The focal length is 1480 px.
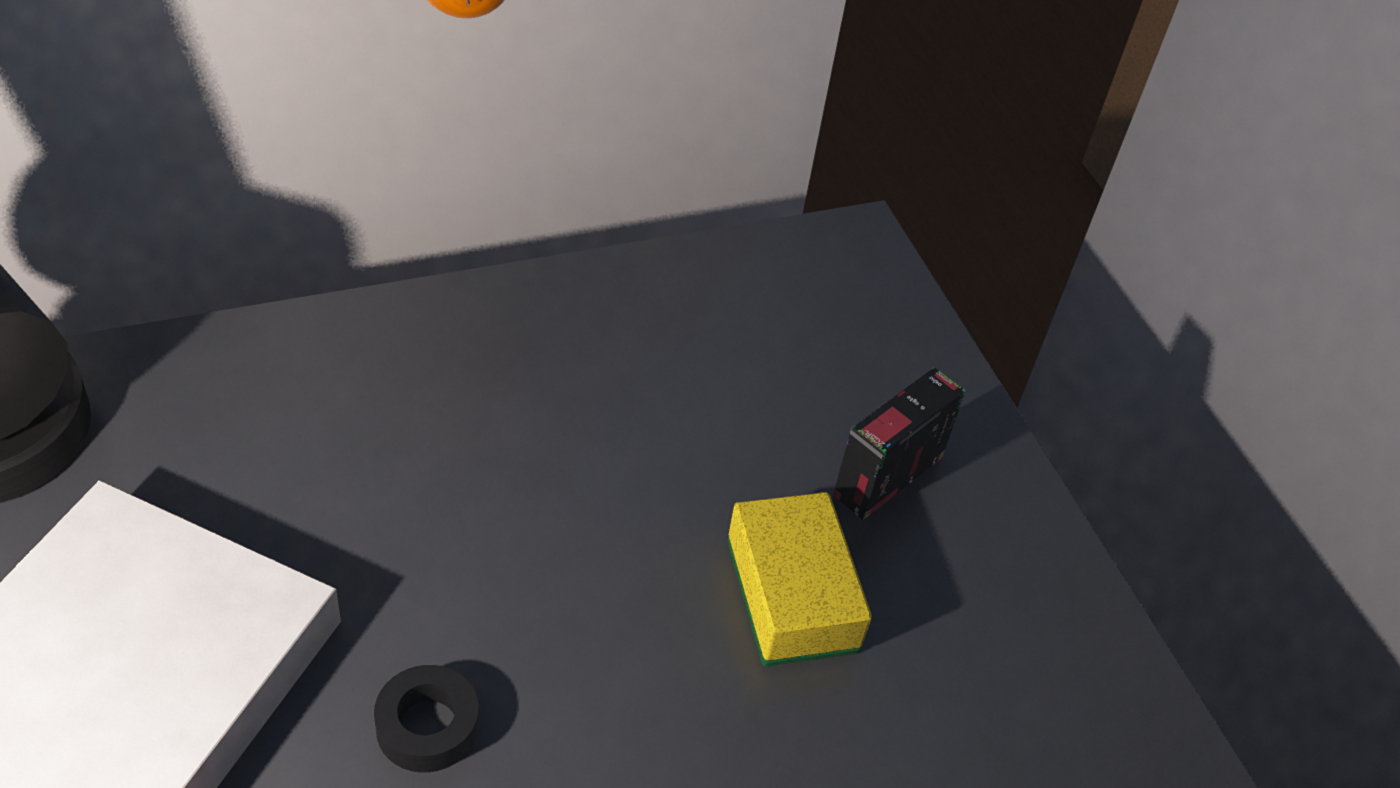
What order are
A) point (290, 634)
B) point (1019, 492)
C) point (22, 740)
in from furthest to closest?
point (1019, 492)
point (290, 634)
point (22, 740)

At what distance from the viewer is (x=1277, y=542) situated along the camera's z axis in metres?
1.155

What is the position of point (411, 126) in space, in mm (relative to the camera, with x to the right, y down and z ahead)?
(-224, -208, 1149)

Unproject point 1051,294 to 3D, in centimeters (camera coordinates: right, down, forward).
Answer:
(48.0, -13.6, 202.0)

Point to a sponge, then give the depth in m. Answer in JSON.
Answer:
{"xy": [797, 579], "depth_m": 0.877}

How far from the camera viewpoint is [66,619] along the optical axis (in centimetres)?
81.5

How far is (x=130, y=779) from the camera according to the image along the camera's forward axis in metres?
0.757

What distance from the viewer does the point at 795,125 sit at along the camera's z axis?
50.73 inches

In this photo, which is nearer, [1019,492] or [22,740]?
[22,740]

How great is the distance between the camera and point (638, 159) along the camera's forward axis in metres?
1.255

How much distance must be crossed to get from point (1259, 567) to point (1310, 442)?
133 mm

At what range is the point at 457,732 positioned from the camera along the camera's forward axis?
2.663ft

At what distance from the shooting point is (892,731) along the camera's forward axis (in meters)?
0.861

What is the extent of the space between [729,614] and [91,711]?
14.26 inches

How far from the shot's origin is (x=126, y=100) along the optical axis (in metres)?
1.047

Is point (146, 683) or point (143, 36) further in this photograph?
point (143, 36)

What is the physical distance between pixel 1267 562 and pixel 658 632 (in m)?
0.551

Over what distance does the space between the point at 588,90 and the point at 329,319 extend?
0.296 meters
